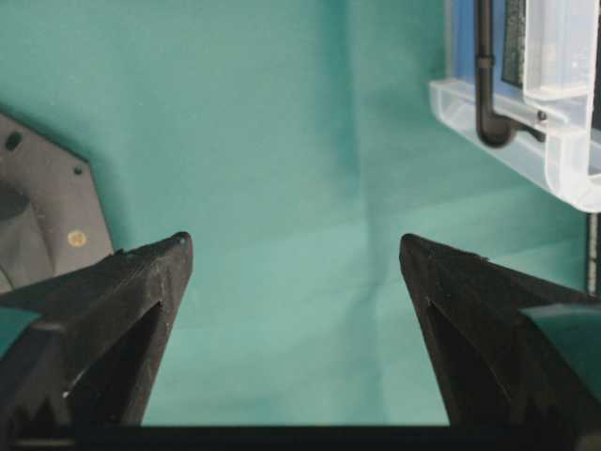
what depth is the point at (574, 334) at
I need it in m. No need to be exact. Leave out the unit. 0.09
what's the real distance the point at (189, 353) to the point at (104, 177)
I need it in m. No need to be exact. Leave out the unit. 0.16
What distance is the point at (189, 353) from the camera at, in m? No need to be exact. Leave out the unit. 0.47
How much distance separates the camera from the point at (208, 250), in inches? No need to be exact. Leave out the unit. 17
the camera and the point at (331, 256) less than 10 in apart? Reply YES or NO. NO
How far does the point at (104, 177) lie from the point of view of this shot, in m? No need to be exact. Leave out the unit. 0.40
